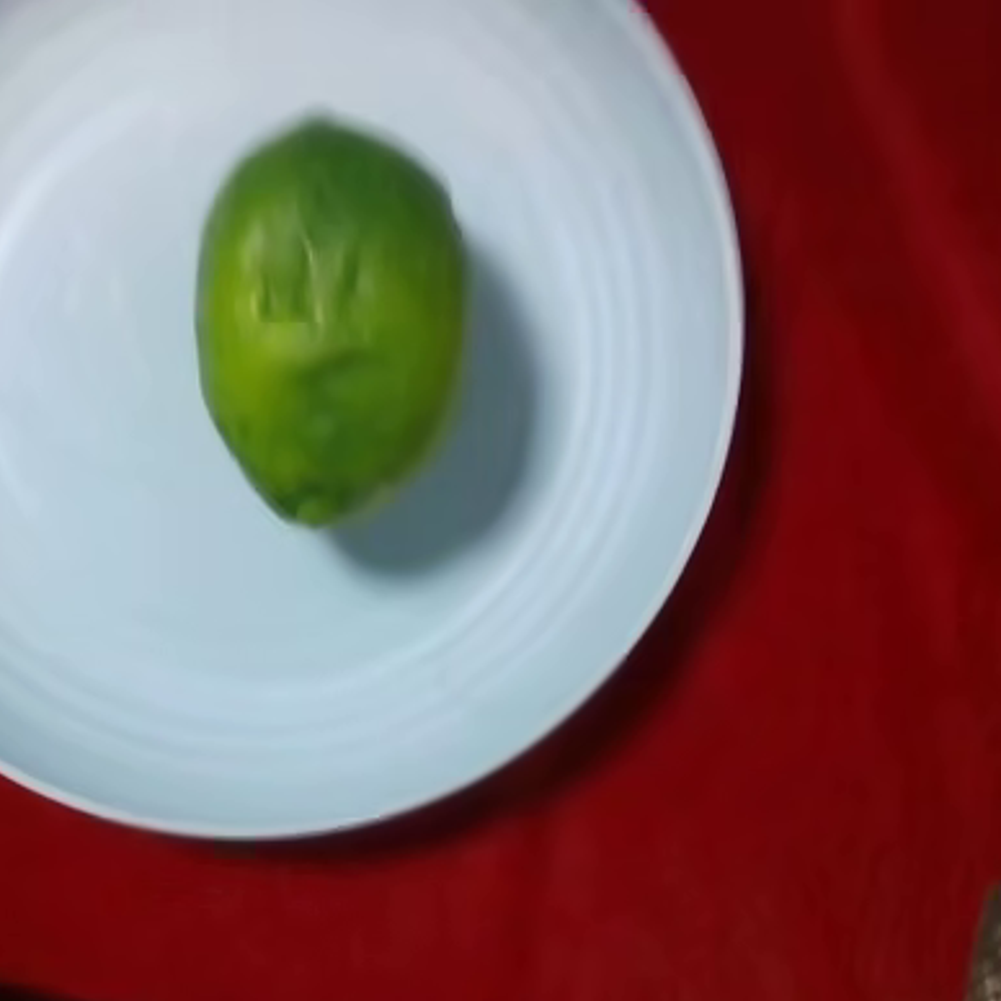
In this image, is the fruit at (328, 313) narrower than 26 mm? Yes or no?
no
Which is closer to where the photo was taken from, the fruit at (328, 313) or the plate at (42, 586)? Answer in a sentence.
Comparing the fruit at (328, 313) with the plate at (42, 586), the nearer to the camera is the fruit.
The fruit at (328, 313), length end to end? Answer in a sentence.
The span of the fruit at (328, 313) along its longest direction is 86 mm.
